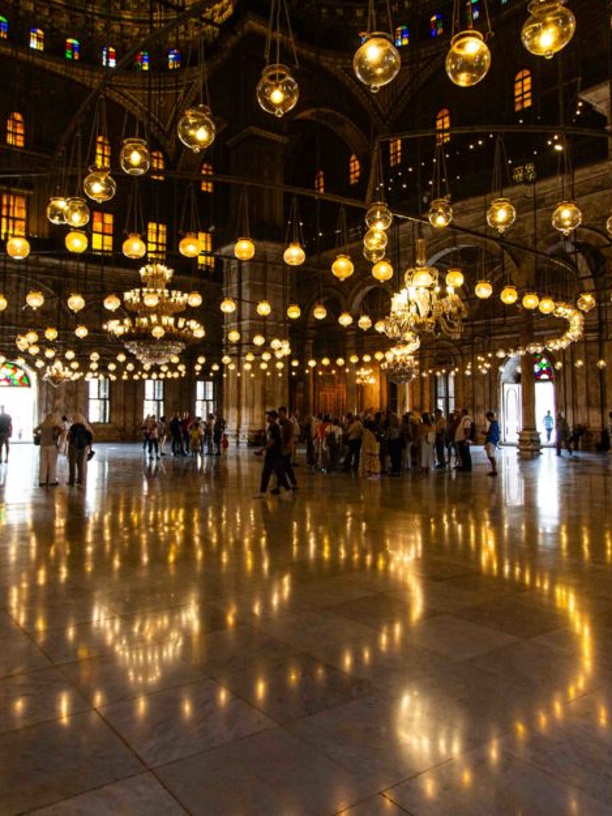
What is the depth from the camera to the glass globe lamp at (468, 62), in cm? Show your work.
Opposite edges: (468, 29), (468, 87)
Actual span across the view ≈ 35.2 cm
Apparent span = 87 - 29 = 58 px
Focal length ≈ 630 px
Depth = focal length × actual span / apparent span = 630 × 35.2 / 58 = 382.3 cm
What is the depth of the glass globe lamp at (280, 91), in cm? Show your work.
Opposite edges: (276, 63), (276, 118)
Actual span across the view ≈ 38.4 cm
Apparent span = 118 - 63 = 55 px
Depth = focal length × actual span / apparent span = 630 × 38.4 / 55 = 439.9 cm
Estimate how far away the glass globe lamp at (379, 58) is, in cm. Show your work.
Opposite edges: (375, 32), (375, 92)
Actual span across the view ≈ 37.0 cm
Apparent span = 92 - 32 = 60 px
Depth = focal length × actual span / apparent span = 630 × 37.0 / 60 = 388.5 cm
